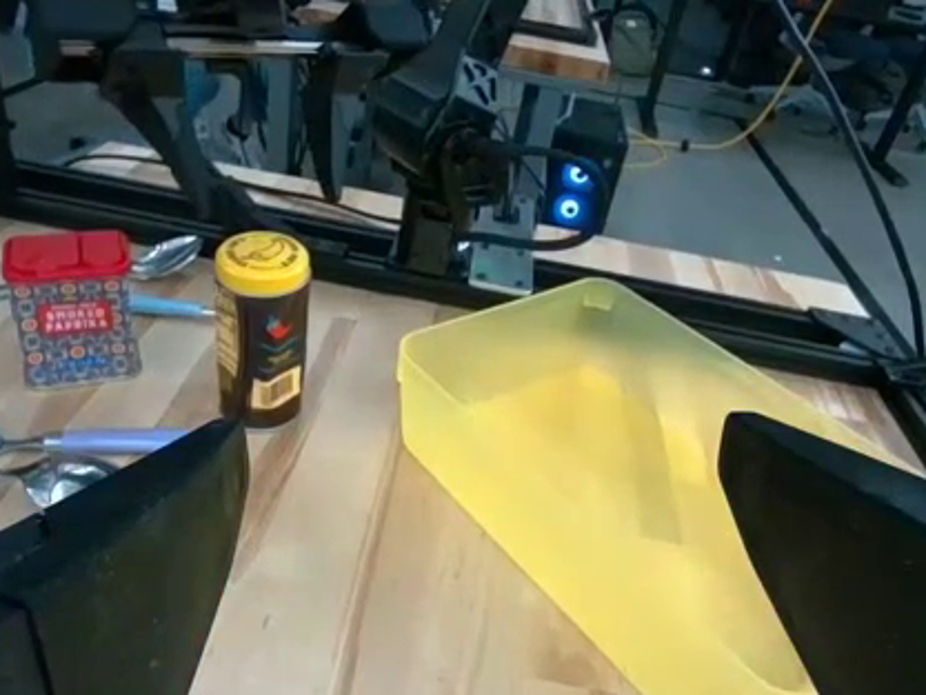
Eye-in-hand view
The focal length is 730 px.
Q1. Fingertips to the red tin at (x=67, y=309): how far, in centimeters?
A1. approx. 36.9cm

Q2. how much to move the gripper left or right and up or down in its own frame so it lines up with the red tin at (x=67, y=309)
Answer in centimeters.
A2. 21.8cm to the left and 7.5cm down

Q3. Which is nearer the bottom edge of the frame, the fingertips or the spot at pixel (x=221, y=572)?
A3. the spot at pixel (x=221, y=572)

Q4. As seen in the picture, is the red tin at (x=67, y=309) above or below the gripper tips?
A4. above

